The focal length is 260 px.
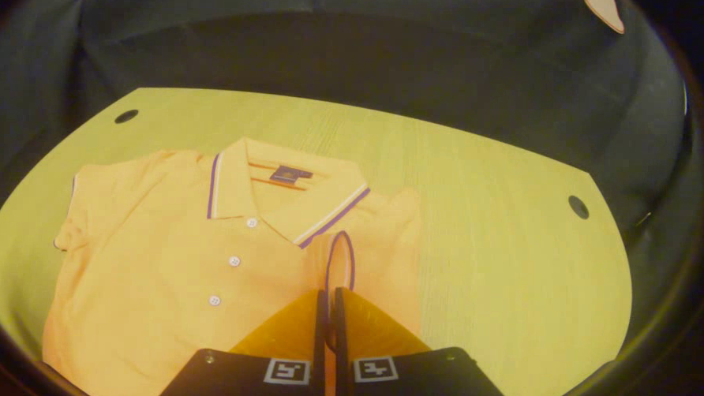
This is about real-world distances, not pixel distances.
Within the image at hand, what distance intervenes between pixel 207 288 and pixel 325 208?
0.128m

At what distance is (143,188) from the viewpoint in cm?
20.5

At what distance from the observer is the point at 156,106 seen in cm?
33.7

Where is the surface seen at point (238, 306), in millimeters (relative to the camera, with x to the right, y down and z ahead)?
(-80, 92, 156)

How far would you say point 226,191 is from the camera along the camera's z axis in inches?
8.79

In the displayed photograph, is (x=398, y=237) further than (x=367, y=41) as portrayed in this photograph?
No

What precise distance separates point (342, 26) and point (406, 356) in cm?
42.6

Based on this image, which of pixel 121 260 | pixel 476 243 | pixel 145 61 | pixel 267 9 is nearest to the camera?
pixel 121 260

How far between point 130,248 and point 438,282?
278mm

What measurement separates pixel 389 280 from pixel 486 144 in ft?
1.019

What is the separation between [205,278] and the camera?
165mm

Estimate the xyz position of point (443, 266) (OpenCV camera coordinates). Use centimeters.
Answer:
(8.3, 7.0, 21.0)

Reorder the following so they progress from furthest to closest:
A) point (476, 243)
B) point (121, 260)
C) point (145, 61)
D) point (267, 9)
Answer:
point (145, 61)
point (267, 9)
point (476, 243)
point (121, 260)

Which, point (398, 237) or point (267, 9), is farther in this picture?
point (267, 9)

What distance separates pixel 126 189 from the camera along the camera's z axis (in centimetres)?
20.5

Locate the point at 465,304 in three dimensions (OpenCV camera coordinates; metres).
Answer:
(0.099, 0.104, 0.184)

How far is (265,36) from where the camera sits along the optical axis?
32.3 centimetres

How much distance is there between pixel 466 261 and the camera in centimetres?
21.5

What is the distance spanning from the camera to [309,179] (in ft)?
0.810

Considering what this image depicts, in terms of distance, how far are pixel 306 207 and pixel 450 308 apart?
0.528ft

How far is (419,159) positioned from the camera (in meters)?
0.309

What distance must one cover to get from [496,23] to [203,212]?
484 mm

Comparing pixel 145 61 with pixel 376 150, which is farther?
pixel 145 61
